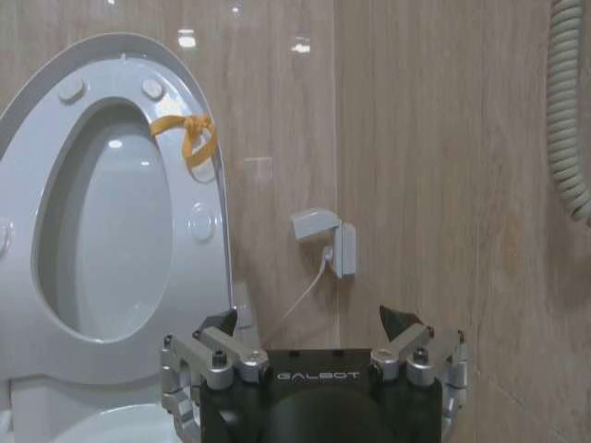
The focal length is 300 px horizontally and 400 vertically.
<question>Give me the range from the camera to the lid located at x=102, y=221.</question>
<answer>I'd say 51.5 cm.</answer>
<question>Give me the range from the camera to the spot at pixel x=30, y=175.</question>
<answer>I'd say 46.1 cm.</answer>
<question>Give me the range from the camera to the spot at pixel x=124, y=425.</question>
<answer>I'd say 42.3 cm.</answer>
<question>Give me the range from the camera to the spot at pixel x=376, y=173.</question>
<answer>I'd say 61.8 cm.</answer>
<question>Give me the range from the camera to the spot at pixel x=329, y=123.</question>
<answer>I'd say 79.7 cm.</answer>
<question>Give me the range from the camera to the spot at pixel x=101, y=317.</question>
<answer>I'd say 49.2 cm.</answer>
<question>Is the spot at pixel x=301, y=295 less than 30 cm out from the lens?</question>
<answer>Nope.</answer>
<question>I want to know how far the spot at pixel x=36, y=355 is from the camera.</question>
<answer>Somewhere near 42.3 cm.</answer>
